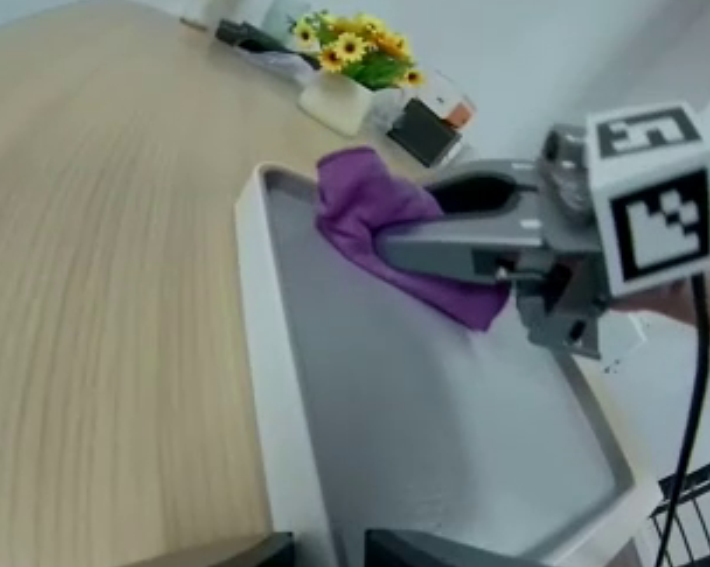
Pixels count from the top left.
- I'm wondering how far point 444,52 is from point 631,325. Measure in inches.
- 58.3 inches
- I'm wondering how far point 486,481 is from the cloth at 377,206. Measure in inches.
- 6.8 inches
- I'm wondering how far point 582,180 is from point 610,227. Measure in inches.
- 1.7 inches
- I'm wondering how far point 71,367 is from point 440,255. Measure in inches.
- 7.7 inches
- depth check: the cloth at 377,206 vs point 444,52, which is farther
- point 444,52
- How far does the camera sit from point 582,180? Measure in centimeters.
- 18.2 centimeters
